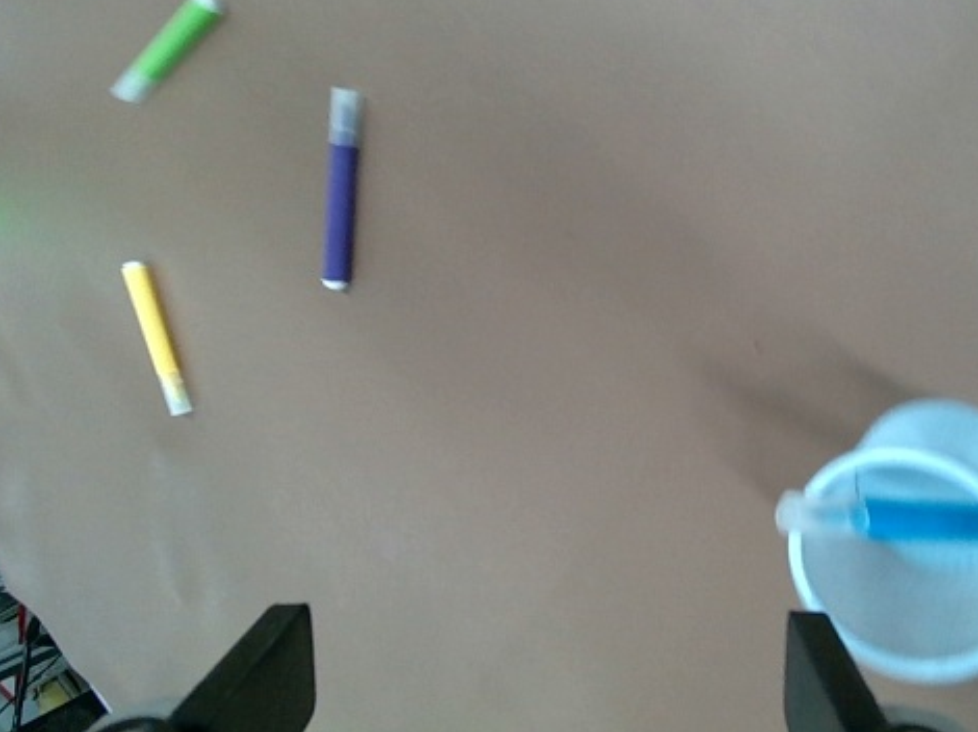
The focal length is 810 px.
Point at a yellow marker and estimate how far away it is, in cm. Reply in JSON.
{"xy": [136, 271], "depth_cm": 65.5}
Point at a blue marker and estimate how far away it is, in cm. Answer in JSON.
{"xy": [344, 109], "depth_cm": 51.9}
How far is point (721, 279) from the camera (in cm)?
41.6
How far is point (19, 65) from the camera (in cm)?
70.9
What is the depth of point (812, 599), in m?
0.319
